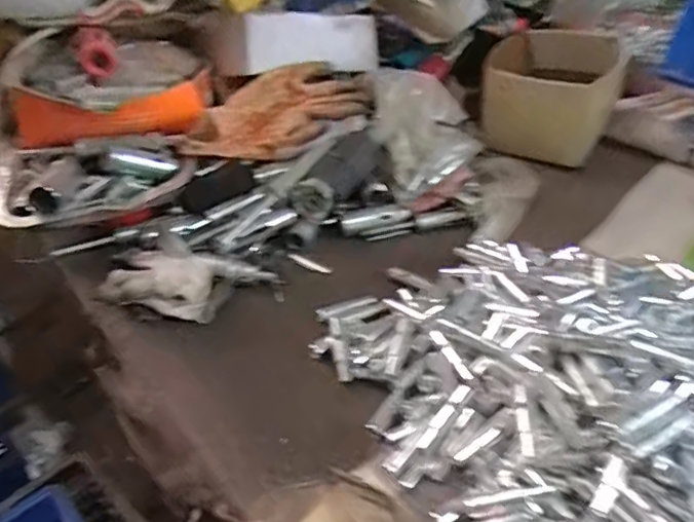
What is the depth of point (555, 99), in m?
0.670
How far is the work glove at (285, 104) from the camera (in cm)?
61.3
